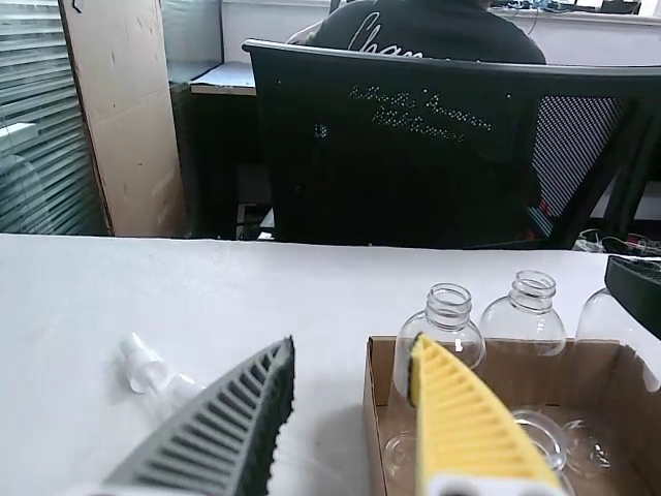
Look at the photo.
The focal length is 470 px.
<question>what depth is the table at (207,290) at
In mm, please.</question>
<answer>495</answer>
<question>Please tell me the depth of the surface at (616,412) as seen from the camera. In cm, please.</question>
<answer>32.6</answer>
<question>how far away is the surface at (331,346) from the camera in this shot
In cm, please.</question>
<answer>42.4</answer>
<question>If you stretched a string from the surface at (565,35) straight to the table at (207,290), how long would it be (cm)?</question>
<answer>218.0</answer>
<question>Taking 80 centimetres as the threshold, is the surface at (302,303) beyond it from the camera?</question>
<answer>no</answer>
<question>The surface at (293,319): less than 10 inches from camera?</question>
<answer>no</answer>
